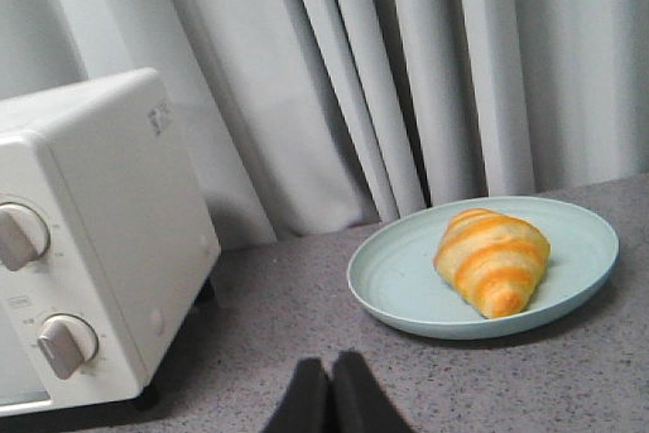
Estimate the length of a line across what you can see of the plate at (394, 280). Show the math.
True size: about 19.3 cm
Edge pixels: (347, 280), (616, 255)
Size in pixels = sqrt((616 - 347)^2 + (280 - 255)^2) = 270 px
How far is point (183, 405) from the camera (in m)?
0.428
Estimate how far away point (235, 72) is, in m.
0.619
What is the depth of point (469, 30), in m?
0.552
